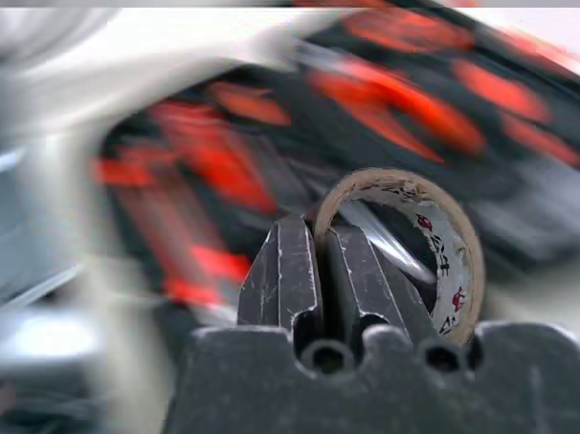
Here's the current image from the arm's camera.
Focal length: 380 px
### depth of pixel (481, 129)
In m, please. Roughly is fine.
Approximately 0.21 m.

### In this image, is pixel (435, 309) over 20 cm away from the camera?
No.

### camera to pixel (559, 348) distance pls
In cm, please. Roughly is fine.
Approximately 5 cm.

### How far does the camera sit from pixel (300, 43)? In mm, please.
Approximately 256 mm.

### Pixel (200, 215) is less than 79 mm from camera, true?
No.

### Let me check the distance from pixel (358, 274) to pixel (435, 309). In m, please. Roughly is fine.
Approximately 0.06 m.

